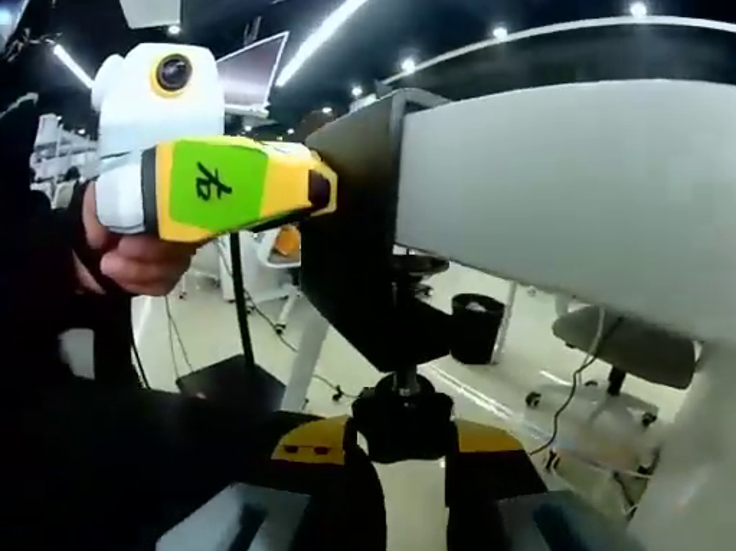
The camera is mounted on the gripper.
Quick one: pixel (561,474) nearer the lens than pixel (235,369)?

Yes.

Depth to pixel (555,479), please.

The depth is 62.6 centimeters.

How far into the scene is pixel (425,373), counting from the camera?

Roughly 126.8 centimeters from the viewpoint.

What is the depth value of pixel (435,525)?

Roughly 55.7 centimeters from the viewpoint.

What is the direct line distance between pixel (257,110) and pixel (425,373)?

I get 117.0 centimeters.

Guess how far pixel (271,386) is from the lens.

Approximately 99.4 centimeters.

